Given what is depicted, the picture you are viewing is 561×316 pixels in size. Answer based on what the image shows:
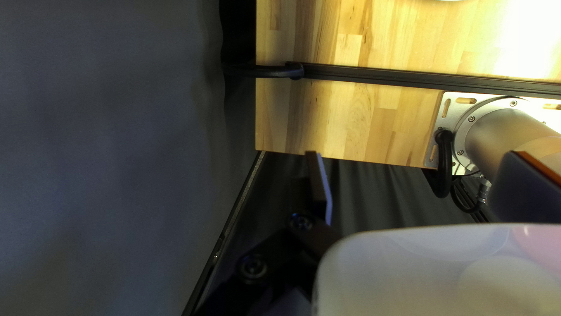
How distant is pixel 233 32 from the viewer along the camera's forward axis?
1.890 feet

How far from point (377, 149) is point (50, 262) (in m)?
0.45

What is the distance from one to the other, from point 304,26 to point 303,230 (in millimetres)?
412

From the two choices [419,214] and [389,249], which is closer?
[389,249]

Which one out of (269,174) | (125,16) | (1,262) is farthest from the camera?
(269,174)

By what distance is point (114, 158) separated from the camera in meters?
0.35

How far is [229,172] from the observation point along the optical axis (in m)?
0.70

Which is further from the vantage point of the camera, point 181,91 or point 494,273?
point 181,91

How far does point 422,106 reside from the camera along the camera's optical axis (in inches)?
18.56

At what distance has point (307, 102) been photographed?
0.50 metres

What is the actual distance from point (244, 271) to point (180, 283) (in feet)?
1.65

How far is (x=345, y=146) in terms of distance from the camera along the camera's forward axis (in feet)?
1.72

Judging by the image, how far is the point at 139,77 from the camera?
0.37 metres

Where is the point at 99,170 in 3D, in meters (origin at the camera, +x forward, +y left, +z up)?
(0.327, 0.189, -0.006)

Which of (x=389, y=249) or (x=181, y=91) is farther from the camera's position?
(x=181, y=91)

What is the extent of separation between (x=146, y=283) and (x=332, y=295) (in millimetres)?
438

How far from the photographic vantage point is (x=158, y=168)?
43.0 centimetres

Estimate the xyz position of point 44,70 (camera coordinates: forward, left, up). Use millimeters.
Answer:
(256, 193, 77)

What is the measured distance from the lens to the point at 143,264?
1.382ft

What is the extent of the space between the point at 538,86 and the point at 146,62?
523 millimetres

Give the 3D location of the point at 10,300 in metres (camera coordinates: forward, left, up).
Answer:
(0.250, 0.216, -0.109)

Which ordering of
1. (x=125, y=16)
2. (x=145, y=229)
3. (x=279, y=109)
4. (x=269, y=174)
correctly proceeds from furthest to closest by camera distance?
(x=269, y=174), (x=279, y=109), (x=145, y=229), (x=125, y=16)

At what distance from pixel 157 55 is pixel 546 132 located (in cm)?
47.0
